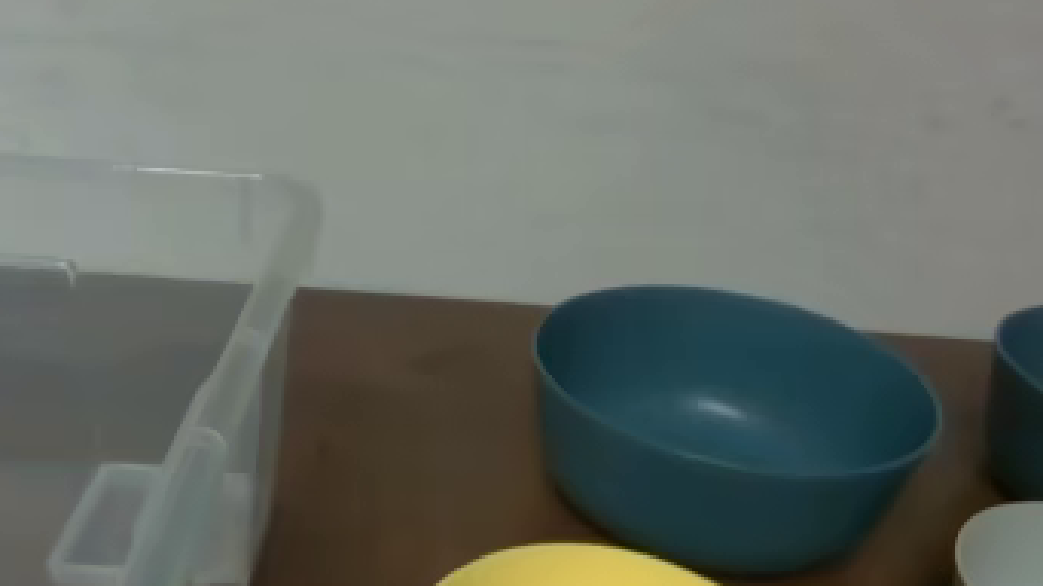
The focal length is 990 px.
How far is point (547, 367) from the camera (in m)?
0.447
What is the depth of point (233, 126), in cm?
56.0
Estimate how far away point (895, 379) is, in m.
0.429
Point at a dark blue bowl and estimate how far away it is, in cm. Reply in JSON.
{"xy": [742, 425], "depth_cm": 48.8}
